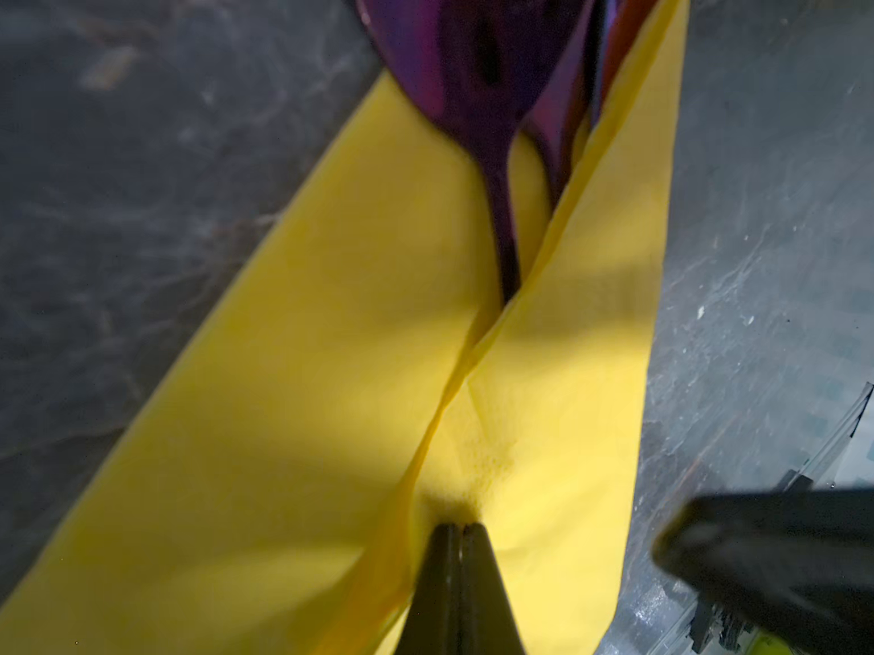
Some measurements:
Measured sideways from the fingers, the position of the spoon bowl near (484,72) is 0.5 cm right.
With respect to the fingers, the napkin near (289,414) is located on the left.
The approach-axis offset between the TCP and the spoon bowl near (484,72) is 1.1 cm.
In the eye-in-hand camera, the up/down gap between the gripper's aim and the spoon bowl near (484,72) is 9.5 cm up.
